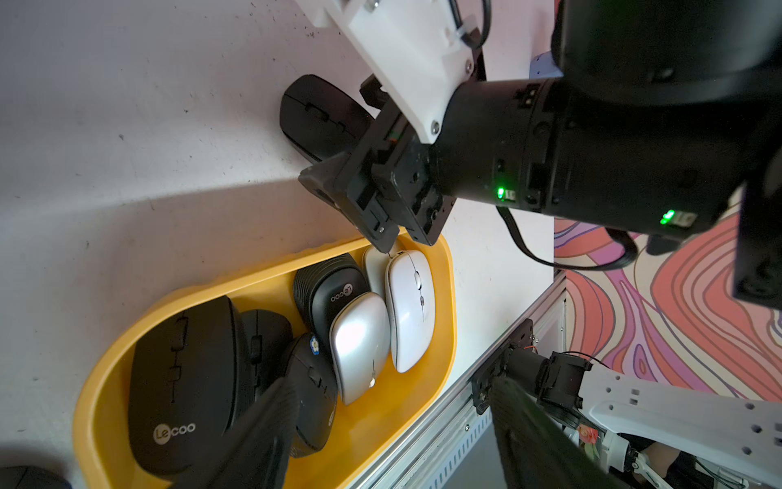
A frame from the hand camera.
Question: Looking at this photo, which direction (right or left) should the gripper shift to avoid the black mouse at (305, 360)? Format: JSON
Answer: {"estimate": "right"}

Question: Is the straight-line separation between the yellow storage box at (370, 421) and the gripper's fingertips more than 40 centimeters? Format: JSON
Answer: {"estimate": false}

